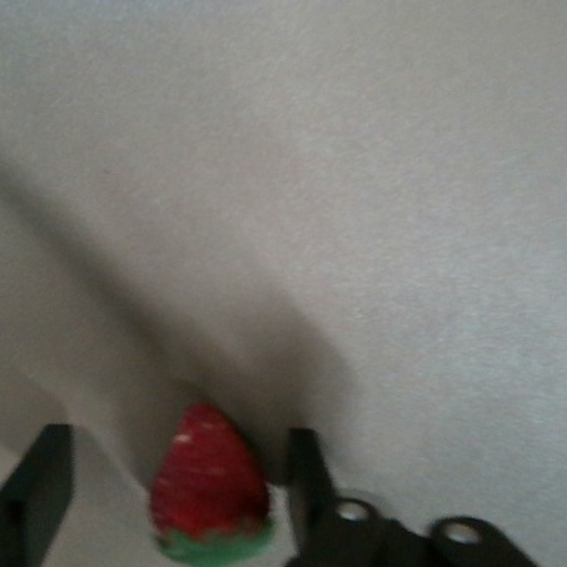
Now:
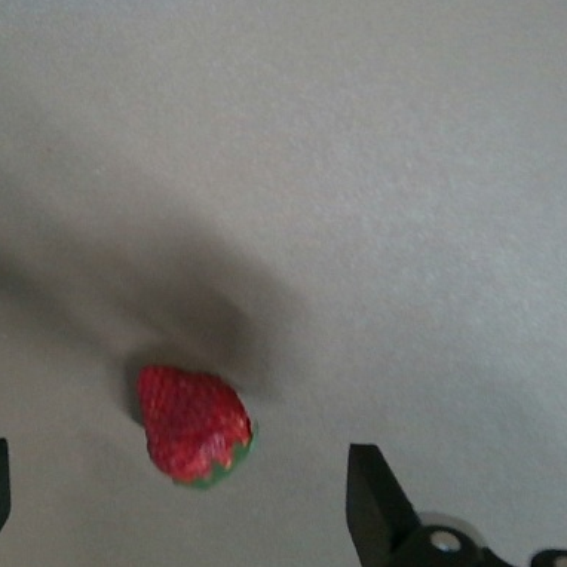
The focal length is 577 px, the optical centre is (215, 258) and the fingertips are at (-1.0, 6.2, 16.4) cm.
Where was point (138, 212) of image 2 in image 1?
[197, 251]
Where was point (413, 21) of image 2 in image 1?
[540, 61]
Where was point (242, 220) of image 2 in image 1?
[316, 271]
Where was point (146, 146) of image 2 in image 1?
[215, 176]
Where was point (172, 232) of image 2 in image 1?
[233, 277]
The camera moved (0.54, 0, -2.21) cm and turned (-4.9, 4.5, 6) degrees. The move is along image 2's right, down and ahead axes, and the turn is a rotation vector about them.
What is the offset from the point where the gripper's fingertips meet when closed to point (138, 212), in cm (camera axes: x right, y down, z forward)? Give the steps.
In image 1: (197, 251)
Lens distortion: small
Without the rotation = (197, 251) rotated by (4.9, -4.5, -6) degrees = (148, 206)
Disparity in x = 148 - 138 = 10 px
Pixels from centre = 148 - 215 = -67 px
Depth = (focal length × move right - pixels from centre × move ahead) / disparity = (577 × 0.54 - (-67) × (-2.21)) / 10 = (311.58 - 148.07) / 10 = 163.51 / 10 = 16.4 cm
Right of the camera = (x - centre x) × depth / focal length = (138 - 215) × 16.4 / 577 = -2.2 cm
Down from the camera = (y - centre y) × depth / focal length = (212 - 258) × 16.4 / 577 = -1.3 cm
From the fingertips = (right, down, depth) - fingertips = (-2.2, -1.3, 16.4) - (-1.0, 6.2, 16.4) = (-1.2, -7.5, 0.0) cm
Between the fingers? no
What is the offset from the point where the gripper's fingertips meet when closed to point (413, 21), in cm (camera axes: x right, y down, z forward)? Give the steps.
In image 1: (540, 61)
Lens distortion: small
Without the rotation = (540, 61) rotated by (4.9, -4.5, -6) degrees = (469, -18)
Disparity in x = 469 - 413 = 56 px
Pixels from centre = 469 - 215 = 254 px
Depth = (focal length × move right - pixels from centre × move ahead) / disparity = (577 × 0.54 - 254 × (-2.21)) / 56 = (311.58 - (-561.34)) / 56 = 872.92 / 56 = 15.6 cm
Right of the camera = (x - centre x) × depth / focal length = (413 - 215) × 15.6 / 577 = 5.4 cm
Down from the camera = (y - centre y) × depth / focal length = (21 - 258) × 15.6 / 577 = -6.4 cm
From the fingertips = (right, down, depth) - fingertips = (5.4, -6.4, 15.6) - (-1.0, 6.2, 16.4) = (6.4, -12.6, -0.8) cm
Between the fingers? no
